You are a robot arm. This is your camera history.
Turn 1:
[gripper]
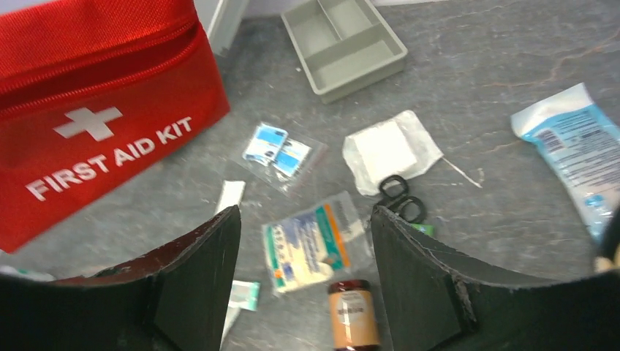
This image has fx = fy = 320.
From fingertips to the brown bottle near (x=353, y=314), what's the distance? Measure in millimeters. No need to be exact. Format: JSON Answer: {"estimate_mm": 191}
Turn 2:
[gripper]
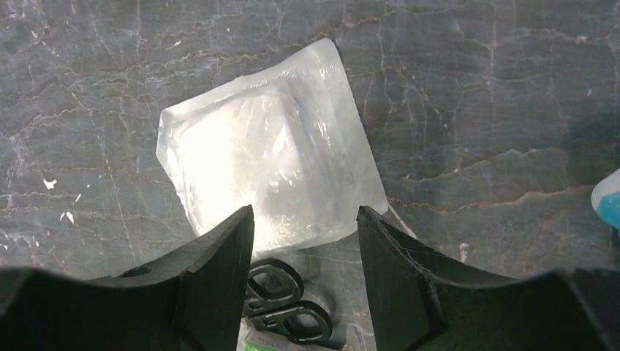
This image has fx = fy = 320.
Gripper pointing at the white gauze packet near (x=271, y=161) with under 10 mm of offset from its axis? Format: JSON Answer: {"estimate": false}
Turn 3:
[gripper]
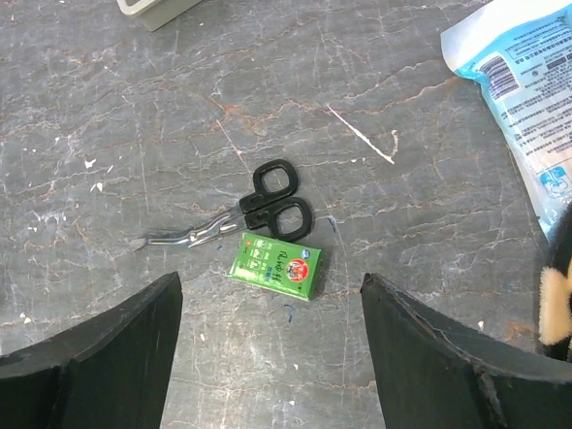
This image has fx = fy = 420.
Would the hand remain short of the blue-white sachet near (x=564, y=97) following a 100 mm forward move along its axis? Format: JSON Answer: {"estimate": true}
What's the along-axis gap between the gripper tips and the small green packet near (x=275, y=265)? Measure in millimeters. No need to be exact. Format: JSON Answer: {"estimate_mm": 82}
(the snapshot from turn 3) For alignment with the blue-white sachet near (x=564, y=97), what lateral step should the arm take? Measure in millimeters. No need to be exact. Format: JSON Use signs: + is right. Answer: {"right_mm": 183}
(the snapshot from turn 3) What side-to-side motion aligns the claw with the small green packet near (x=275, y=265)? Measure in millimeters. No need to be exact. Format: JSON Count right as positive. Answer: {"right_mm": 2}
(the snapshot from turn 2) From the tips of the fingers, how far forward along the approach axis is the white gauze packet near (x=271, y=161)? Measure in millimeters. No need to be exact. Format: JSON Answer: {"estimate_mm": 22}
